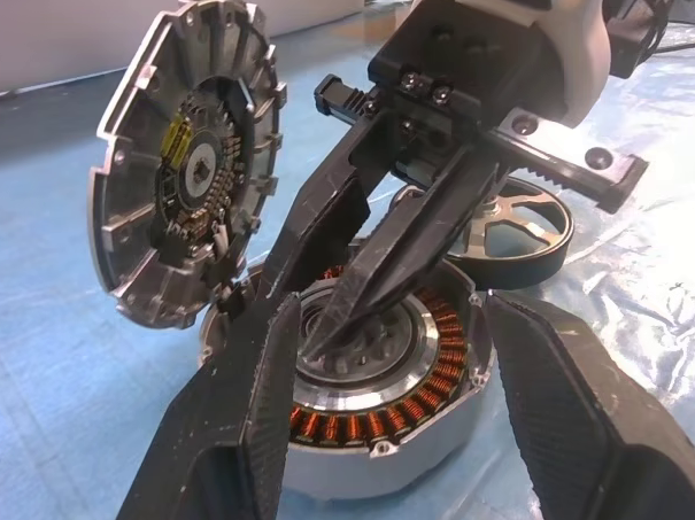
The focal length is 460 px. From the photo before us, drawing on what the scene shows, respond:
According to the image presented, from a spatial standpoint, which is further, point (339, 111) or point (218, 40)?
point (339, 111)

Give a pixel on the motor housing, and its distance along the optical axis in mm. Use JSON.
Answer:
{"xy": [371, 418], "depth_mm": 124}

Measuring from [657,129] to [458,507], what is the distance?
38.0 centimetres

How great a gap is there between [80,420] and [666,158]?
393 mm

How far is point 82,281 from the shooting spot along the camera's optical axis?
0.230 m

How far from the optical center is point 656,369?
180mm

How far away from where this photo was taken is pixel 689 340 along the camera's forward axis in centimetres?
19.1

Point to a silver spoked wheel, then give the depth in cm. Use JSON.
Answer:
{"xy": [517, 231], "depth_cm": 20.6}

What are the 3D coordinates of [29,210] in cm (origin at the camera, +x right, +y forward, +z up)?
(-20.8, 29.4, 3.2)

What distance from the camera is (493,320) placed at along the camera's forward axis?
0.333ft

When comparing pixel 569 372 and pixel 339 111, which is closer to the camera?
pixel 569 372

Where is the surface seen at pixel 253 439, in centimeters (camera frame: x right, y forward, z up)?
(-1.3, 6.4, -2.5)

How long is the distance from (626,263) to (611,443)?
8.05 inches

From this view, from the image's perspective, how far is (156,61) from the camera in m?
0.093

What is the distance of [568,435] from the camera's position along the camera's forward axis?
0.068 metres

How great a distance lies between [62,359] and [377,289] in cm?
14.5

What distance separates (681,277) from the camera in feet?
0.728

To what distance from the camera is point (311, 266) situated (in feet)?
0.476

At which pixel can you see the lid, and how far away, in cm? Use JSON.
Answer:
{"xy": [188, 179], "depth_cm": 12.4}

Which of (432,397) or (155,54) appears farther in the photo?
(432,397)
